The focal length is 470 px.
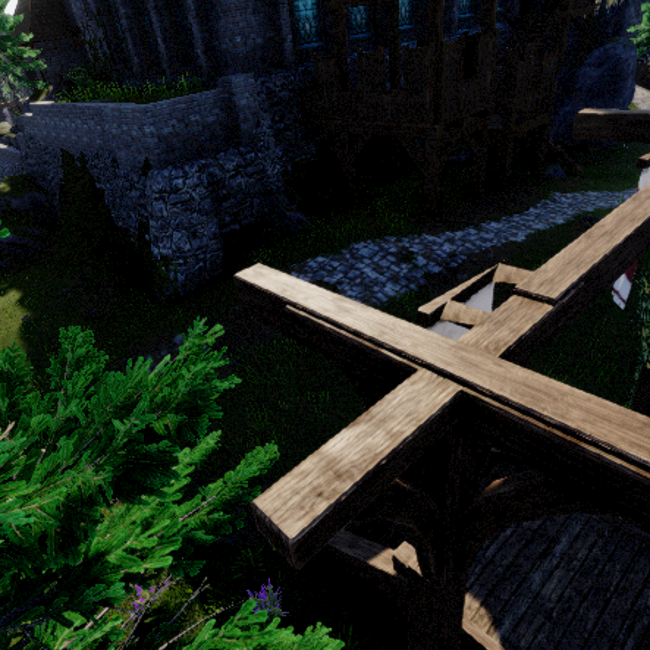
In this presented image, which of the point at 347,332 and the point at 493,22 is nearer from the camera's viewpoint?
the point at 347,332

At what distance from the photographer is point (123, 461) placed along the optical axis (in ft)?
7.94

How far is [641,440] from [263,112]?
1786 cm

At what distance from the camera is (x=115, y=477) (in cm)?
246

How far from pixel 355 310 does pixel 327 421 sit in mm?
7970

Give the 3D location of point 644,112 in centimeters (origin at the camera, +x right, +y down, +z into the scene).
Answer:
(400, -267, 620)

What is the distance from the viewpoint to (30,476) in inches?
108

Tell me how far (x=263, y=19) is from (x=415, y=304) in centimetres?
1241

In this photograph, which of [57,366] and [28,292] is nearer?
[57,366]

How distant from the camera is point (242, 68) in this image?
17314 mm

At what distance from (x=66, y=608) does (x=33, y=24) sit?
131ft

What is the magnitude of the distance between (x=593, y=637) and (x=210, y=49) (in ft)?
66.9

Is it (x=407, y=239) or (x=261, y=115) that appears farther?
(x=261, y=115)

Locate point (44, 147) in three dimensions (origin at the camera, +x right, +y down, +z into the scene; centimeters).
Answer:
(-1499, -947, 2430)

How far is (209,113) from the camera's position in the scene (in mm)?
16084

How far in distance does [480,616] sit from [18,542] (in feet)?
20.1

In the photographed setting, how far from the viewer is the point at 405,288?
13.5 metres

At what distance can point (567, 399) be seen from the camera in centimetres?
207

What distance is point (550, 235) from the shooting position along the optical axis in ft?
53.1

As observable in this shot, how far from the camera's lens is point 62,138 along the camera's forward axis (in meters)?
21.7

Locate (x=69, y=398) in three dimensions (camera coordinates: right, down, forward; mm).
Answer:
(-2240, 645, 3973)

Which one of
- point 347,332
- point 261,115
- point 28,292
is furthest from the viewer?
point 28,292

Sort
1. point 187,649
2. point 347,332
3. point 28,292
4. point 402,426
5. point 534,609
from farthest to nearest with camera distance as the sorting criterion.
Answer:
point 28,292
point 534,609
point 187,649
point 347,332
point 402,426
